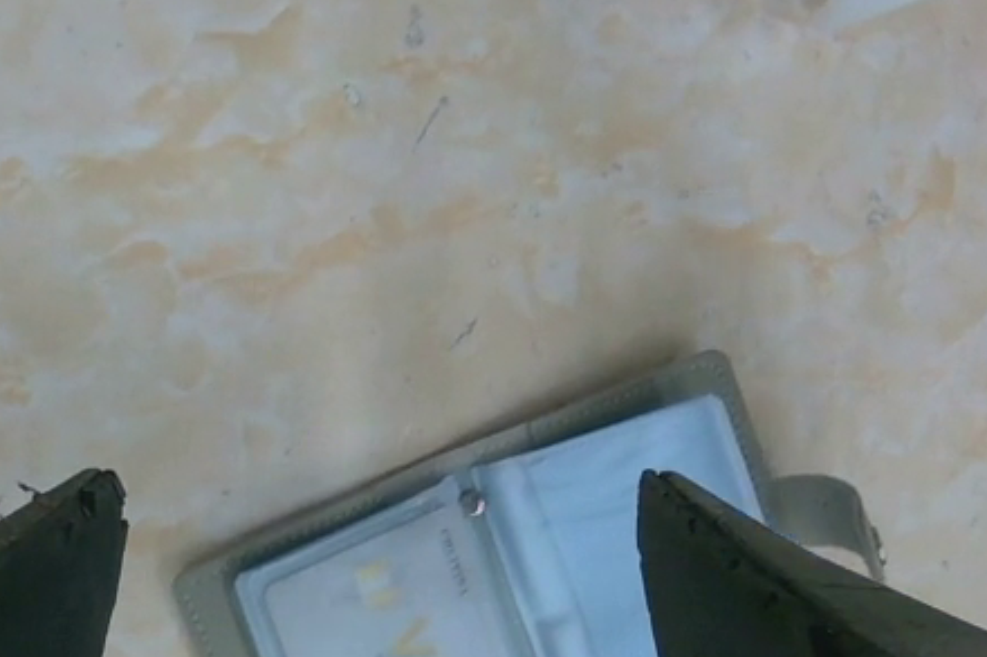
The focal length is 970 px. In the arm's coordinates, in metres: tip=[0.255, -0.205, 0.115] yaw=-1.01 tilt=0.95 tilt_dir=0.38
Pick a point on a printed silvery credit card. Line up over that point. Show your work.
Printed silvery credit card: pixel (384, 613)
Spot straight below the gripper: (277, 471)
Gap right in the image ≈ 0.025 m
Gap up in the image ≈ -0.035 m
Image right, in the arm's axes = (cos(yaw), sin(yaw)) = (cos(-1.01), sin(-1.01)) = (0.532, -0.847)
Image up, in the arm's axes = (-sin(yaw), cos(yaw)) = (0.847, 0.532)
Move = gap right × image right + gap up × image up = 0.025 × (0.532, -0.847) + (-0.035) × (0.847, 0.532) = (-0.016, -0.040) m
New position = tip + move = (0.255, -0.205) + (-0.016, -0.040) = (0.239, -0.245) m
Length of the move = √((-0.016)² + (-0.040)²) = 0.043 m
Lined up to begin with (within 0.02 m)? 0.043 ≥ 0.02, so no
